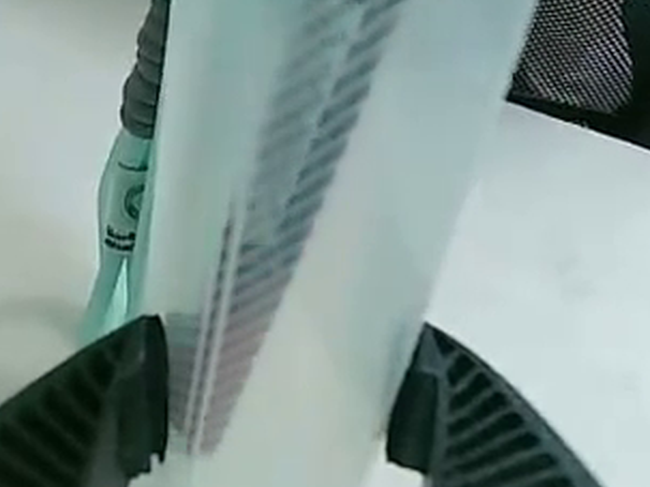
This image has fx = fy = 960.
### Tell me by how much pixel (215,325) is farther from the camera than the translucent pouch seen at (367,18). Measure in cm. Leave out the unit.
2.9

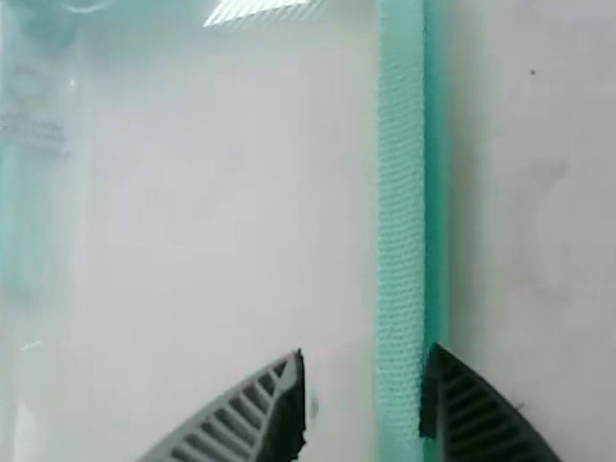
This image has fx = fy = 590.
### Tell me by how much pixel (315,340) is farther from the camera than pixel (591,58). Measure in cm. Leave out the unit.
3.0

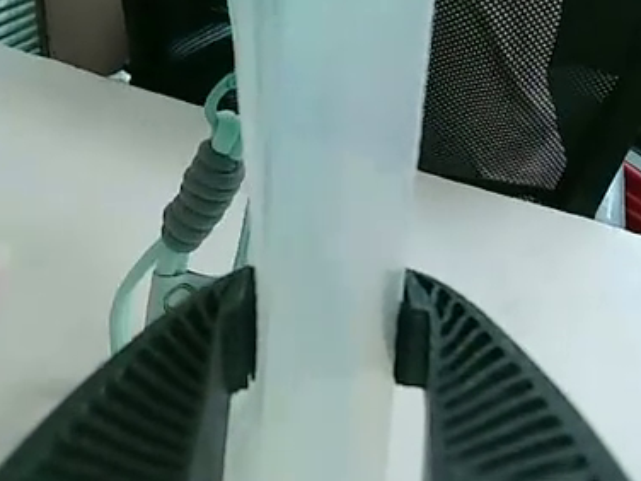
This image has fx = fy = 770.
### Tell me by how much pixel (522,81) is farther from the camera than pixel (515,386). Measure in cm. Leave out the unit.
49.8

